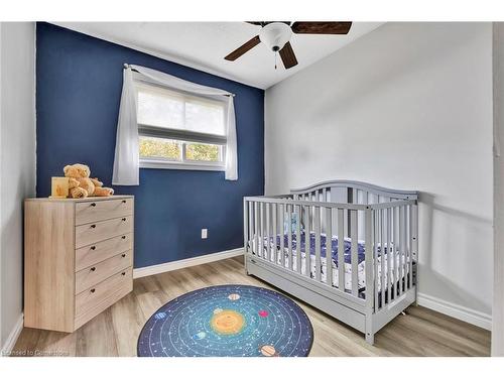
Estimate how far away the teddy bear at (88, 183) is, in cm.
168.7
